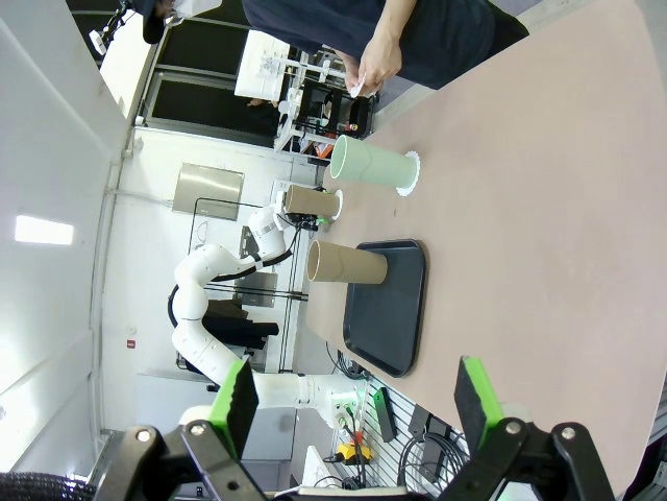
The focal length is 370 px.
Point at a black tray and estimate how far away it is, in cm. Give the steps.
Position in the image: (383, 313)
Opposite edges: (377, 365), (391, 241)
Size in the image = sqrt((391 - 377)**2 + (365 - 241)**2) = 125 px
Real size ~ 26.7 cm
Distance from the camera = focal length * real size / size in the image = 370 * 26.7 / 125 = 79.0 cm
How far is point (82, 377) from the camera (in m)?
3.493
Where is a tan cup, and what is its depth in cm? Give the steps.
Position in the image: (331, 263)
Opposite edges: (308, 259), (386, 272)
Size in the image = sqrt((386 - 308)**2 + (272 - 259)**2) = 79 px
Real size ~ 17.0 cm
Distance from the camera = focal length * real size / size in the image = 370 * 17.0 / 79 = 79.6 cm
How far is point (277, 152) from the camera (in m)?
4.658
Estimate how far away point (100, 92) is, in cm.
289.3
